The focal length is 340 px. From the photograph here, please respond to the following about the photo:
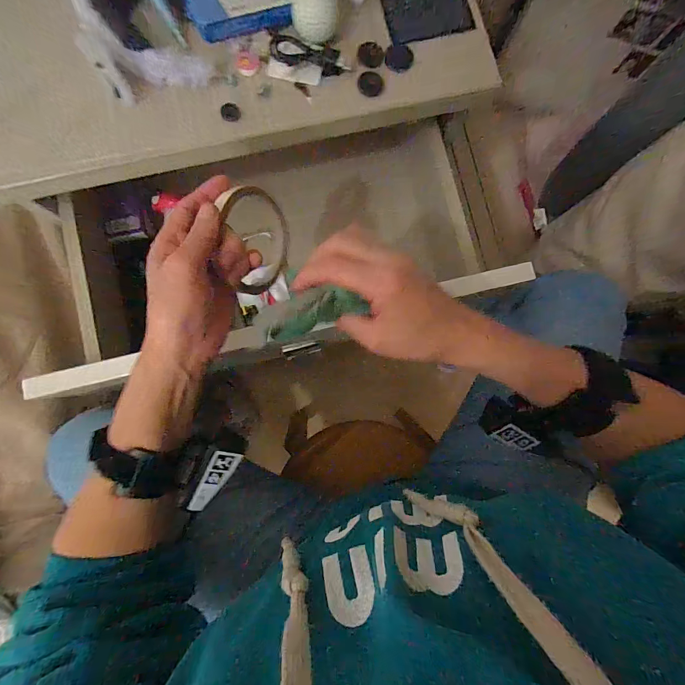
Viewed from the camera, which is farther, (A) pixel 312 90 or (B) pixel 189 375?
(A) pixel 312 90

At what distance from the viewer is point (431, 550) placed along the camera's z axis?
194 millimetres

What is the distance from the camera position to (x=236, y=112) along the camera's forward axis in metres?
0.314

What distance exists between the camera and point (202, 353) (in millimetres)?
253

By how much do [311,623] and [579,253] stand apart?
0.565 m

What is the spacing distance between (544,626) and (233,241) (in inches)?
10.94

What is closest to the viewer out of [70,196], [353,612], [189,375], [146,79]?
[353,612]

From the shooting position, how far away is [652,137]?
390mm

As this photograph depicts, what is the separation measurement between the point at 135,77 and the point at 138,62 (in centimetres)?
1.2

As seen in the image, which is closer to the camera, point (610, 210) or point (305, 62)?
point (305, 62)

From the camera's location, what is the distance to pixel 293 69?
0.314 metres

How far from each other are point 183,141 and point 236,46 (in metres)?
0.096

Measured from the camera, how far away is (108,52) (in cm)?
28.2

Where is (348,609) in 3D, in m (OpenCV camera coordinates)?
(0.003, 0.138, 0.175)

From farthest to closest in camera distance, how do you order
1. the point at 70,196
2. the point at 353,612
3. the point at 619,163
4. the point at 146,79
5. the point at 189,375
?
the point at 619,163, the point at 70,196, the point at 146,79, the point at 189,375, the point at 353,612

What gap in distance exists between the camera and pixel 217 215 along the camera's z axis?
24.8 cm

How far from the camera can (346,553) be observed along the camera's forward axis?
20.4 centimetres

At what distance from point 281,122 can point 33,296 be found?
0.330m

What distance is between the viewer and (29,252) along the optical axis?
0.381 m

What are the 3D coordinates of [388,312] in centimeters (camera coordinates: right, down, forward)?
(3.2, -2.1, 24.0)

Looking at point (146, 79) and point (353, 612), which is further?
point (146, 79)

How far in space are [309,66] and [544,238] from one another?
1.504 feet

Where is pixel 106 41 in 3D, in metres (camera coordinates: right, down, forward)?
(-0.197, -0.252, 0.284)
